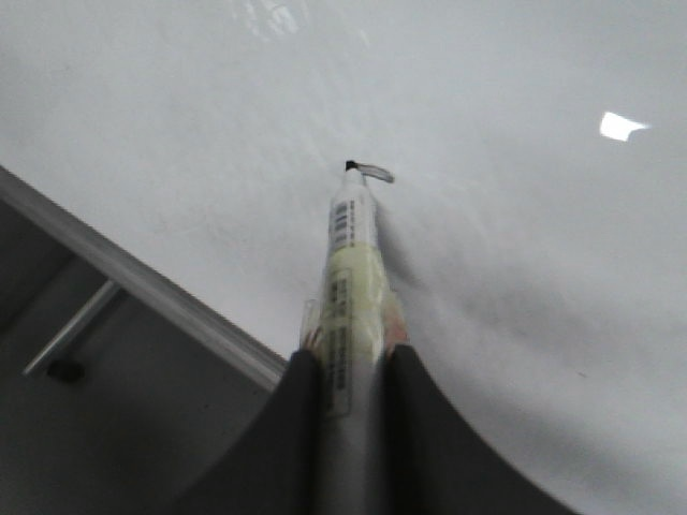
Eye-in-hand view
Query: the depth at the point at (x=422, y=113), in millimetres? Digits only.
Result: 167
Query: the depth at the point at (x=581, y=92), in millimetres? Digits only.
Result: 143
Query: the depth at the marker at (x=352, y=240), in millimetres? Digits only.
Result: 141
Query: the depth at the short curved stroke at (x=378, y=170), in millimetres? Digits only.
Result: 181
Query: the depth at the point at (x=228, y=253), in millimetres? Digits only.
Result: 231
